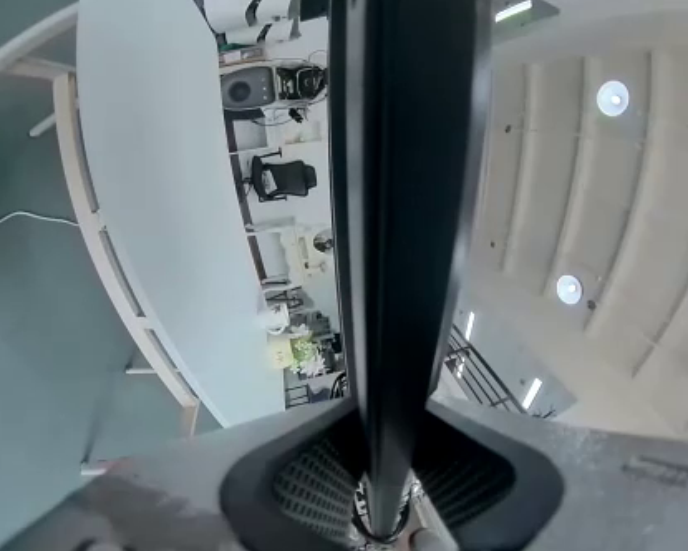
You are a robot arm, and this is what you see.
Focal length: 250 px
The distance from the camera to pixel [498, 337] comes out to 5.98 m.
Pixel [604, 253] is at a depth of 3.38 m.
In the depth comparison of pixel [216, 165] and pixel [519, 72], the closer one is pixel [216, 165].
Between pixel [581, 352] and pixel [595, 176], the one closer to the camera is pixel [595, 176].
Along the camera's viewing axis, pixel [310, 258] is 3.99 m out.
The direct distance between pixel [604, 253] and pixel [519, 72] works out to 4.59 m.
